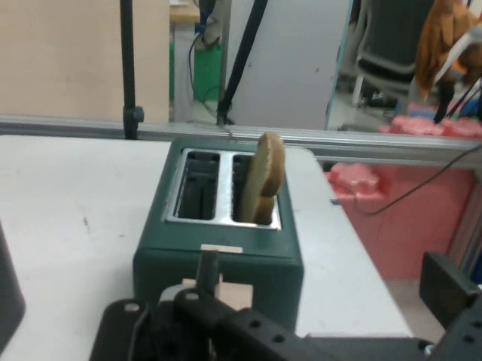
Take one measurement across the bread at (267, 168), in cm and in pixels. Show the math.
Actual size ≈ 8.1 cm
Edges: (253, 221), (277, 134)
Apparent size = √((277 − 253)² + (221 − 134)²) = 90 px
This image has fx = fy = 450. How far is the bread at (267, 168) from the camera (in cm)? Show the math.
Depth = focal length × actual size ÷ apparent size = 450 × 8.1 ÷ 90 = 40.5 cm
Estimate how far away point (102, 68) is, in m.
0.993
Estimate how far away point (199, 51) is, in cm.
238.2
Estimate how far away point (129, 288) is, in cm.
50.9
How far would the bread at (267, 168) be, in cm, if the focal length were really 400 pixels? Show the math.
Depth = focal length × actual size ÷ apparent size = 400 × 8.1 ÷ 90 = 36.0 cm
